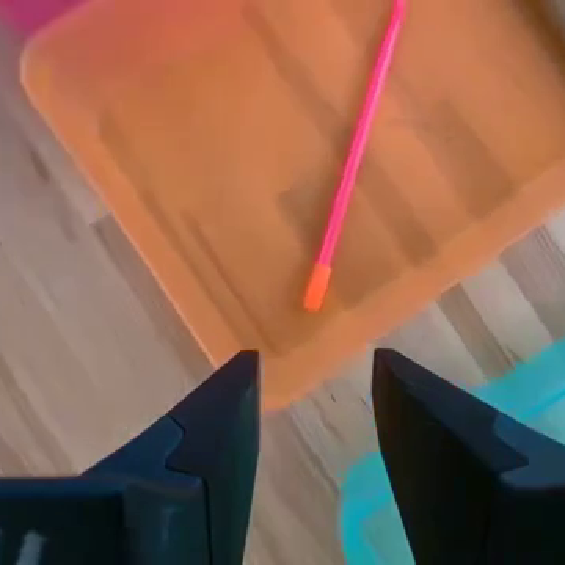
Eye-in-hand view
- Checking: how far is the pink pencil at (357, 157) from my camera right now? Reply in plain English.
- Looking through the camera, the pink pencil at (357, 157) is about 27.9 cm away.
- L/R offset to the pink pencil at (357, 157) from the tips? Reply in plain English.
- The sideways correction needed to align the end effector with the pink pencil at (357, 157) is 3.4 cm to the right.
- Up-down offset from the TCP line to the pink pencil at (357, 157), per the wrist camera? Reply in plain English.
- In the tool frame, the up-or-down offset from the tool line to the pink pencil at (357, 157) is 2.2 cm up.
